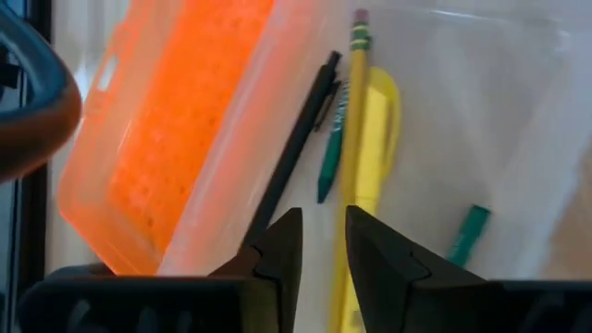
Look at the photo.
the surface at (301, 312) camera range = 153 mm
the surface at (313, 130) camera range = 163 mm
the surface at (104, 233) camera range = 204 mm
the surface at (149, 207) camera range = 215 mm
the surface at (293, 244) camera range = 76 mm
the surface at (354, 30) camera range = 158 mm
